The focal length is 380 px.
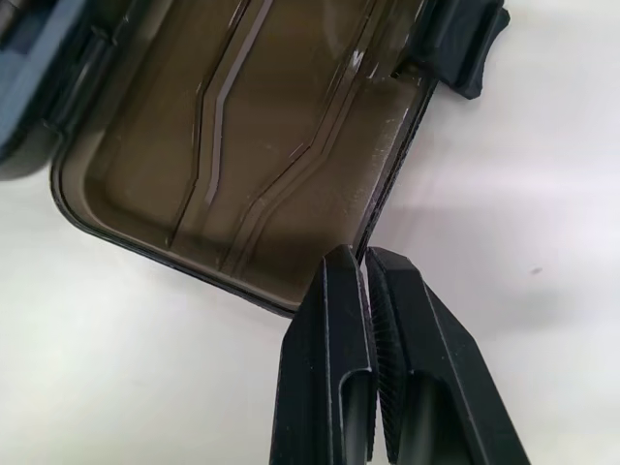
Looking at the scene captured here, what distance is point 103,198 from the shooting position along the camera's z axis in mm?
111

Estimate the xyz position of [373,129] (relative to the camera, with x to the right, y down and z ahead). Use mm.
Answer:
(20, -31, 115)

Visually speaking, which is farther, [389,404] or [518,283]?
[518,283]

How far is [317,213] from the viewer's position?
0.112 m

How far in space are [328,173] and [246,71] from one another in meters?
0.041

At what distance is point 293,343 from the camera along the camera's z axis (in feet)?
0.216

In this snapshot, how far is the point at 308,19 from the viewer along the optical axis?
11.8cm

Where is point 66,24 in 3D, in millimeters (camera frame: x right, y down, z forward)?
(-61, -53, 97)

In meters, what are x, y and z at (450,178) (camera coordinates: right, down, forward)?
(0.047, -0.017, 0.124)

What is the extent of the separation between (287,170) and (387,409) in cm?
7.1

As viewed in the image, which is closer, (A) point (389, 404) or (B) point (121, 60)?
(A) point (389, 404)

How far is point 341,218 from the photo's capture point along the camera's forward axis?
0.368ft

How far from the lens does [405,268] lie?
7.9cm

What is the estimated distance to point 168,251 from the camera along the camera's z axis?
0.111 m

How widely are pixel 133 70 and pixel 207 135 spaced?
0.031 meters

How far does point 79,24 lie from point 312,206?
7.8 cm

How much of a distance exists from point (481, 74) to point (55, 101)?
0.128 metres

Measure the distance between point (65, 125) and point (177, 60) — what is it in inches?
1.49

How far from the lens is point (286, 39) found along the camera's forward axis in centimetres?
11.7

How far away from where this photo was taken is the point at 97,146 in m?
0.113
